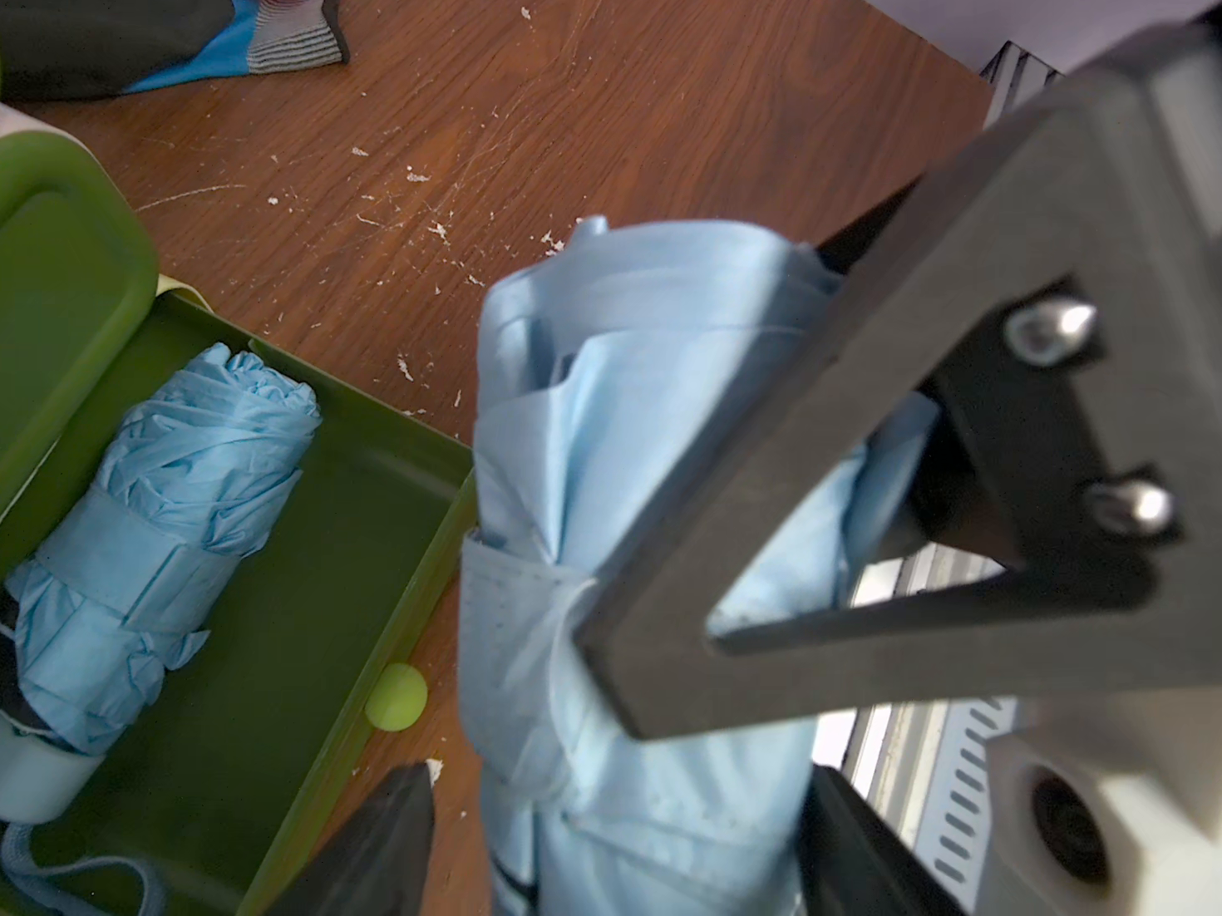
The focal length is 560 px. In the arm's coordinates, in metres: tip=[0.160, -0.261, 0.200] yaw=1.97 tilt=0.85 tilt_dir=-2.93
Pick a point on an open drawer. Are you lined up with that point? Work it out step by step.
Open drawer: at (319, 593)
Going straight down, the gripper lands at: (603, 779)
Error right in the image ≈ -0.097 m
Error up in the image ≈ 0.052 m
Image right, in the arm's axes = (cos(yaw), sin(yaw)) = (cos(1.97), sin(1.97)) = (-0.389, 0.921)
Image up, in the arm's axes = (-sin(yaw), cos(yaw)) = (-0.921, -0.389)
Move = error right × image right + error up × image up = -0.097 × (-0.389, 0.921) + 0.052 × (-0.921, -0.389) = (-0.010, -0.110) m
New position = tip + move = (0.160, -0.261) + (-0.010, -0.110) = (0.150, -0.371) m
Distance to move = √((-0.010)² + (-0.110)²) = 0.110 m
Lined up (within 0.02 m)? 0.110 ≥ 0.02, so no
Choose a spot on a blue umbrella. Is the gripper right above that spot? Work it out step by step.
Blue umbrella: at (578, 401)
Going straight down, the gripper lands at: (603, 779)
Error right in the image ≈ -0.012 m
Error up in the image ≈ 0.046 m
Image right, in the arm's axes = (cos(yaw), sin(yaw)) = (cos(1.97), sin(1.97)) = (-0.389, 0.921)
Image up, in the arm's axes = (-sin(yaw), cos(yaw)) = (-0.921, -0.389)
Move = error right × image right + error up × image up = -0.012 × (-0.389, 0.921) + 0.046 × (-0.921, -0.389) = (-0.038, -0.029) m
New position = tip + move = (0.160, -0.261) + (-0.038, -0.029) = (0.122, -0.290) m
Distance to move = √((-0.038)² + (-0.029)²) = 0.048 m
Lined up (within 0.02 m)? 0.048 ≥ 0.02, so no
